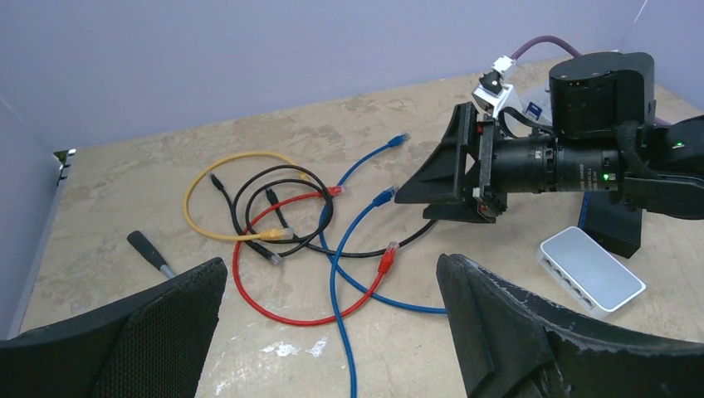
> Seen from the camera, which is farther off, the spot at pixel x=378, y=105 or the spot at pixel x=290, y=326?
the spot at pixel x=378, y=105
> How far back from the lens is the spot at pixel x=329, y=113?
~67 cm
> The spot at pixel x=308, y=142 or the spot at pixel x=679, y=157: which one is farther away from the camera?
the spot at pixel x=308, y=142
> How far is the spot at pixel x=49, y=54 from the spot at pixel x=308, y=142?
~39 cm
